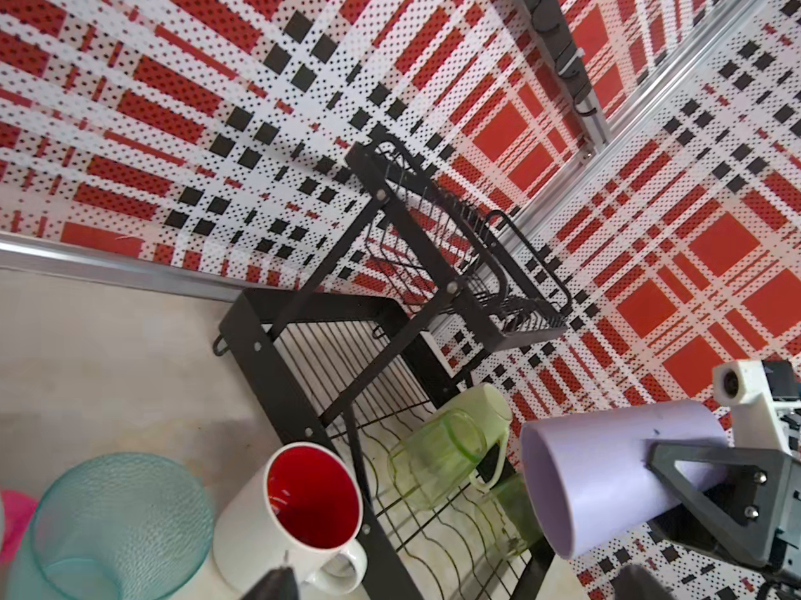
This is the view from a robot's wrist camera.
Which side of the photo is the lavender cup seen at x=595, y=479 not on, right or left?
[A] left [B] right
[A] left
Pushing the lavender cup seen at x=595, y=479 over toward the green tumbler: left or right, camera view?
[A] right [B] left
[B] left
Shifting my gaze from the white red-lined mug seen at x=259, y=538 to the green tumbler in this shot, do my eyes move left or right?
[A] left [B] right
[B] right
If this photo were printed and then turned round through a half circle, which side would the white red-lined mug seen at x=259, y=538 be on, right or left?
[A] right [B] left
[A] right
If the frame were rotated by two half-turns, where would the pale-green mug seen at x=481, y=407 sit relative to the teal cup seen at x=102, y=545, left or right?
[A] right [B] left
[A] right
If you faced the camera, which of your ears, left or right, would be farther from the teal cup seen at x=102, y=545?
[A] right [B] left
[B] left
